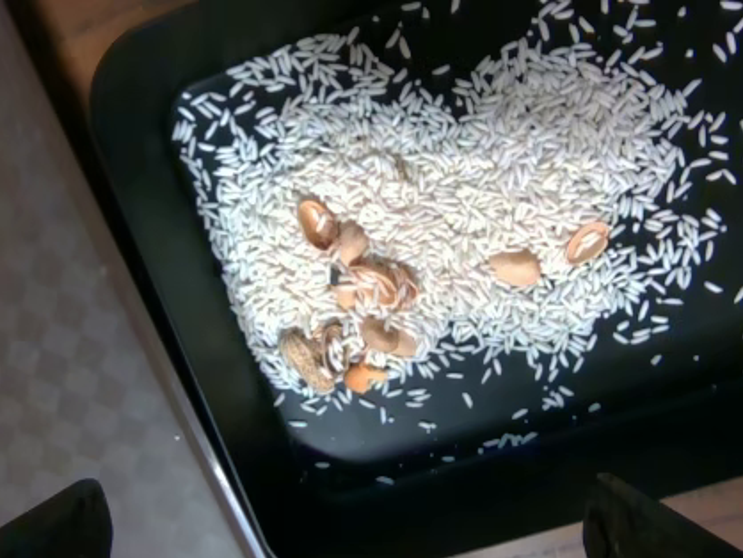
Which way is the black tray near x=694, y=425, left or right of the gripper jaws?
Right for the black tray.

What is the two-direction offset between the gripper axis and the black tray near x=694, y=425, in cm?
It's 13.0 cm right and 5.2 cm down.

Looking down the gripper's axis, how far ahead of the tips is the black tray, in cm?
About 10.3 cm, forward only.

